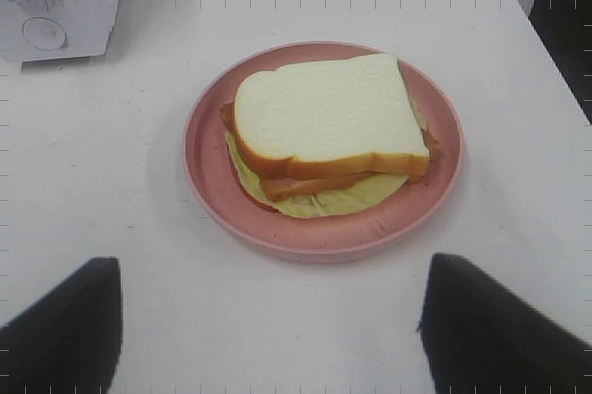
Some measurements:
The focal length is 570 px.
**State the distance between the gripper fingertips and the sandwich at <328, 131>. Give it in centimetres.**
Roughly 28.4cm

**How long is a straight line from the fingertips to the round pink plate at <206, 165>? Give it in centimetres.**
Roughly 32.1cm

